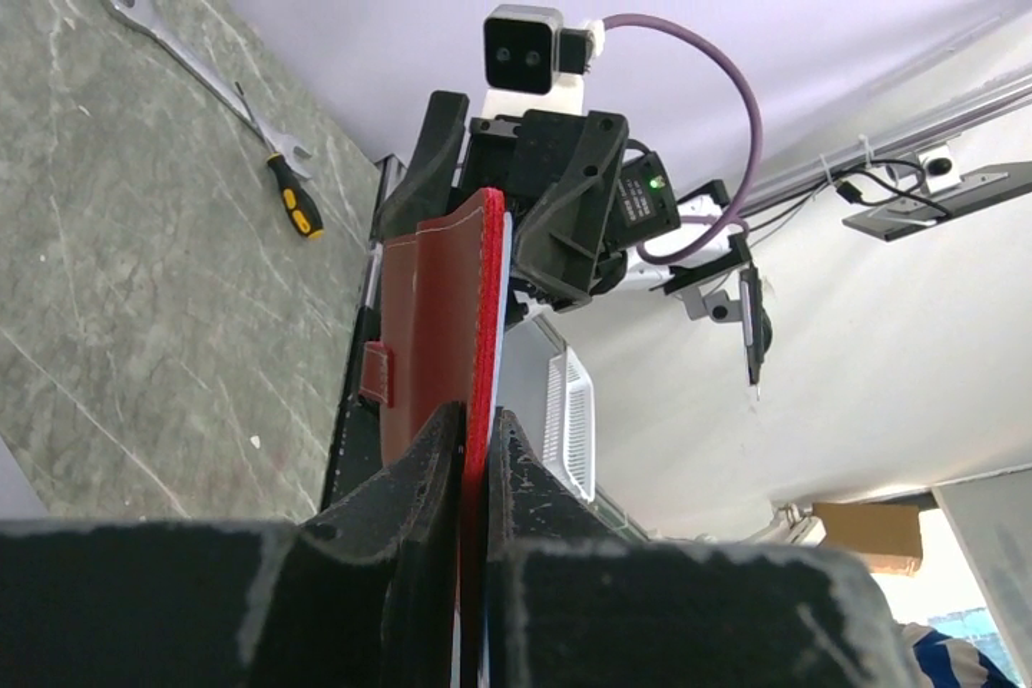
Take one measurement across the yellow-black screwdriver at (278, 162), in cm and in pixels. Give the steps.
Real span ≈ 16.2 cm
Endpoints: (239, 83), (315, 237)
Span in pixels = √((315 − 239)² + (237 − 83)²) = 172 px
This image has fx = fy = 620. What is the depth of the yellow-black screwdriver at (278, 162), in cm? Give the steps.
Depth = focal length × real span ÷ span in pixels = 620 × 16.2 ÷ 172 = 58.4 cm
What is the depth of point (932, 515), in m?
2.282
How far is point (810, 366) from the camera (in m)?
1.572
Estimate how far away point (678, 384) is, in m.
1.628
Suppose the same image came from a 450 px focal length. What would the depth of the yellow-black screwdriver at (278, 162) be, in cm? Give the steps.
Depth = focal length × real span ÷ span in pixels = 450 × 16.2 ÷ 172 = 42.4 cm
